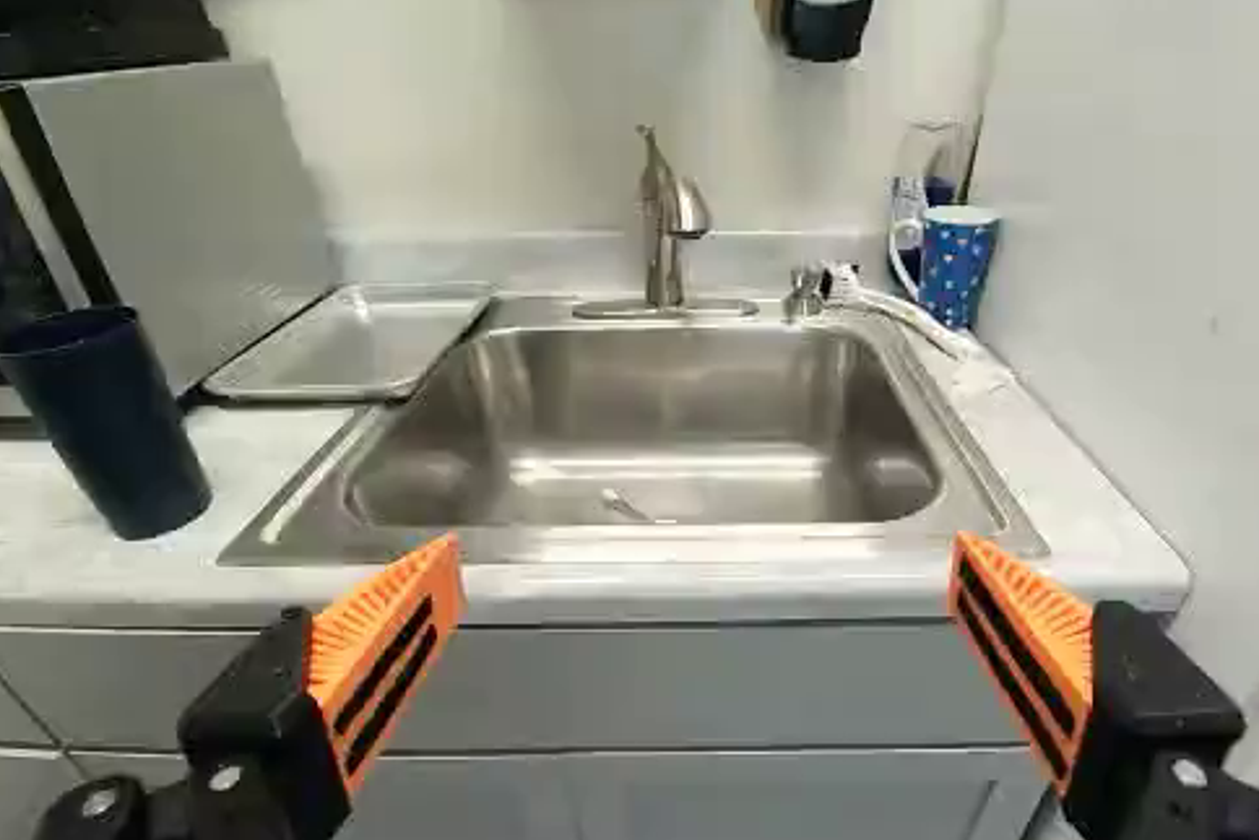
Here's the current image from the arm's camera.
depth at the microwave - 23.8 inches
farther from camera (the dark blue cup located at 105,425 vs the shallow metal tray) - the shallow metal tray
far object the dotted blue cup located at 958,266 vs the sink - the sink
